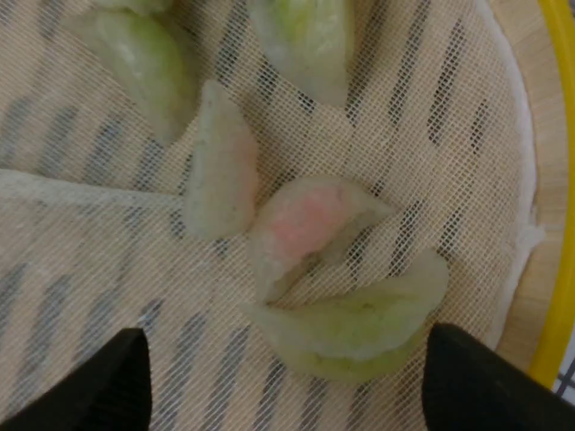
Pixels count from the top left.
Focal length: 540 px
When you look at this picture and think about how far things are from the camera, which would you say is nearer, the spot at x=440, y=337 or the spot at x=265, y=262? spot at x=440, y=337
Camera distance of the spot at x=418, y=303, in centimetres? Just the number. 15.3
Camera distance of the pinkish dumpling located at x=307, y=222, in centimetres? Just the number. 15.1
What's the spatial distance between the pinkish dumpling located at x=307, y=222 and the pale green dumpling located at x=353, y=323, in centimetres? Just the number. 3.1
